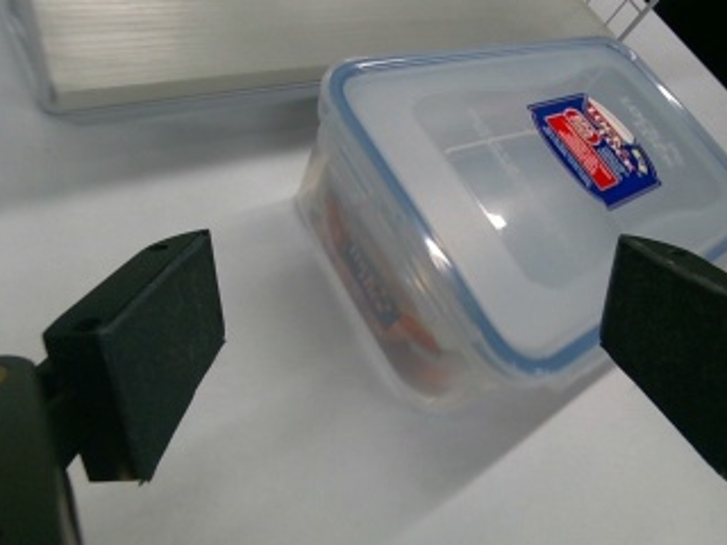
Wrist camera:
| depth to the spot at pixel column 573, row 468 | 20cm. |
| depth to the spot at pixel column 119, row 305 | 7cm. |
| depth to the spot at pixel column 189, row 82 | 21cm. |
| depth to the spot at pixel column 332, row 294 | 20cm. |
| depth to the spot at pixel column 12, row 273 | 16cm. |
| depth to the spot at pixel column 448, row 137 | 16cm. |
